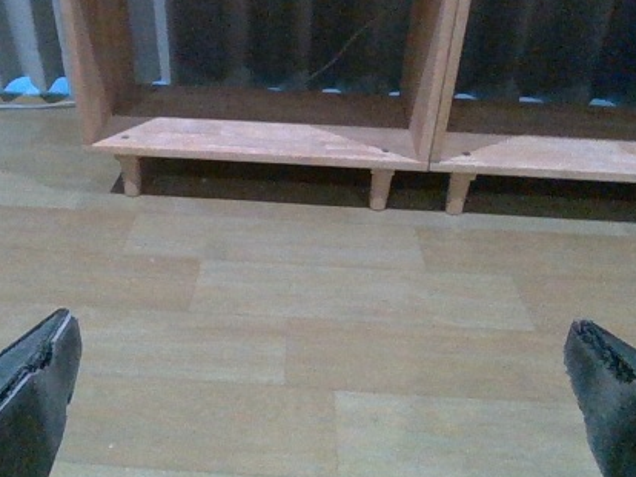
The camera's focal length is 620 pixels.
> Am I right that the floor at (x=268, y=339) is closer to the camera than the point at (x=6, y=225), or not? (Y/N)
Y.
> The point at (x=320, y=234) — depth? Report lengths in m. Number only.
1.039
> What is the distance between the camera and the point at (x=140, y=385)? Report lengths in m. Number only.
0.755
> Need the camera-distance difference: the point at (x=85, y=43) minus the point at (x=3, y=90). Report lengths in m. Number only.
-0.423
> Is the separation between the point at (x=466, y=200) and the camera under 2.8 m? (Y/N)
Y.
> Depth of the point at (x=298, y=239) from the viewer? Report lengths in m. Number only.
1.023
